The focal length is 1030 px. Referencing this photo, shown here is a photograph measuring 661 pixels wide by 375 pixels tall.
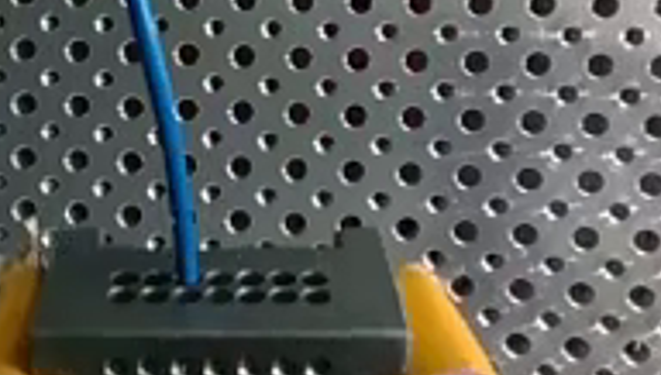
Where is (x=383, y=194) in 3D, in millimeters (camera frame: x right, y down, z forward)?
(19, 2, 376)

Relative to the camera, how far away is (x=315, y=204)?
373mm

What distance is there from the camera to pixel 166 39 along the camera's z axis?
36.1cm

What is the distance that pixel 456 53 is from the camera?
1.183ft

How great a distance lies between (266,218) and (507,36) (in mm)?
105

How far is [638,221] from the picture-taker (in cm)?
37.3

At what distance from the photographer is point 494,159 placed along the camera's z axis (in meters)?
0.369

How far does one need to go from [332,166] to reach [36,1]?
0.121m

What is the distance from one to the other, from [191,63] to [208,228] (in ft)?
0.199

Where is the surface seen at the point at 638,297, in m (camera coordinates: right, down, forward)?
(0.107, 0.038, 0.383)

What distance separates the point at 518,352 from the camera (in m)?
0.387

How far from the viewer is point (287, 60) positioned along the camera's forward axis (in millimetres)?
364

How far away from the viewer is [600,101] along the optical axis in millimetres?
365

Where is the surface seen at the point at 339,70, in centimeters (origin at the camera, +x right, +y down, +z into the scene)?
(0.3, -4.1, 36.3)

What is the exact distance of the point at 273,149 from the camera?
0.370 meters

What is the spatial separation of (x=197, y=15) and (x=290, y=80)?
0.132ft

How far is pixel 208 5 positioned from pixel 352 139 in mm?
70

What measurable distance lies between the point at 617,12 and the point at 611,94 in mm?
28
